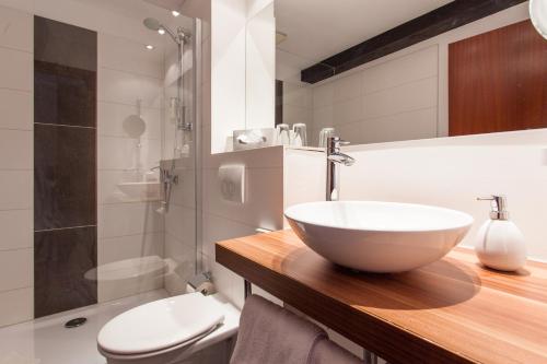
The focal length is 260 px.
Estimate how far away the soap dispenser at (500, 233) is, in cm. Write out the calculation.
Endpoints: (500, 195), (500, 270)
Real size ≈ 15.1 cm
Apparent size = 270 - 195 = 75 px
Distance from the camera = focal length · real size / apparent size = 260 · 15.1 / 75 = 52.3 cm
